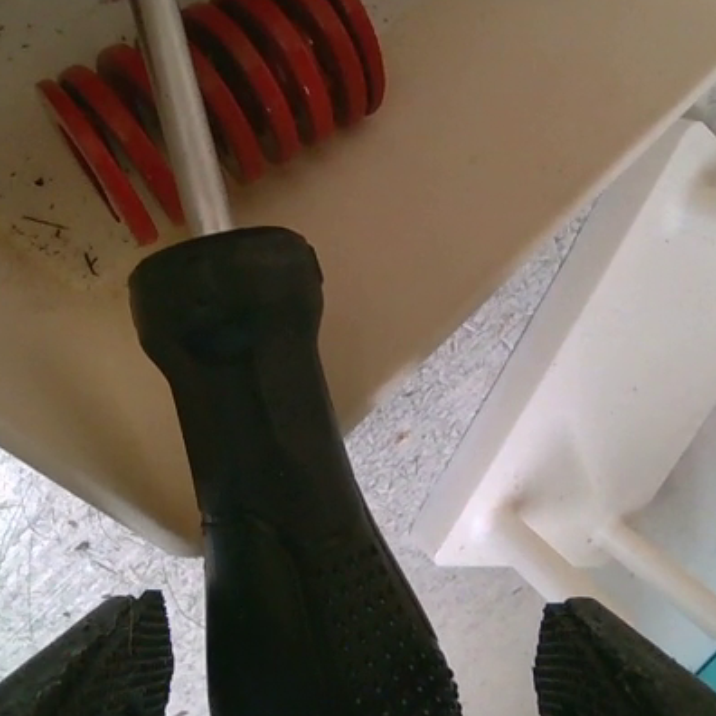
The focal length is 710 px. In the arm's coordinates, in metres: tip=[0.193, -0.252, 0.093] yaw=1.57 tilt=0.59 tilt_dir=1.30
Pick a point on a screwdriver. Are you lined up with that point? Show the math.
Screwdriver: at (335, 707)
Where the gripper would land: (362, 637)
Error right in the image ≈ -0.012 m
Error up in the image ≈ 0.013 m (as if seen from straight overhead; perspective puts the point's pixel below the landing spot)
Image right, in the arm's axes = (cos(yaw), sin(yaw)) = (cos(1.57), sin(1.57)) = (0.001, 1.000)
Image up, in the arm's axes = (-sin(yaw), cos(yaw)) = (-1.000, 0.001)
Move = error right · image right + error up · image up = -0.012 · (0.001, 1.000) + 0.013 · (-1.000, 0.001) = (-0.013, -0.012) m
Target = tip + move = (0.193, -0.252) + (-0.013, -0.012) = (0.180, -0.264) m
Distance to move = √((-0.013)² + (-0.012)²) = 0.018 m
Lined up (within 0.02 m)? 0.018 < 0.02, so yes
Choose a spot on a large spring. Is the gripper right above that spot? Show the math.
Large spring: at (286, 55)
Where the gripper would land: (362, 637)
Error right in the image ≈ 0.024 m (as if seen from straight overhead; perspective puts the point's pixel left of the landing spot)
Error up in the image ≈ 0.063 m
Image right, in the arm's axes = (cos(yaw), sin(yaw)) = (cos(1.57), sin(1.57)) = (0.001, 1.000)
Image up, in the arm's axes = (-sin(yaw), cos(yaw)) = (-1.000, 0.001)
Move = error right · image right + error up · image up = 0.024 · (0.001, 1.000) + 0.063 · (-1.000, 0.001) = (-0.063, 0.024) m
Target = tip + move = (0.193, -0.252) + (-0.063, 0.024) = (0.130, -0.228) m
Distance to move = √((-0.063)² + 0.024²) = 0.067 m
Lined up (within 0.02 m)? 0.067 ≥ 0.02, so no
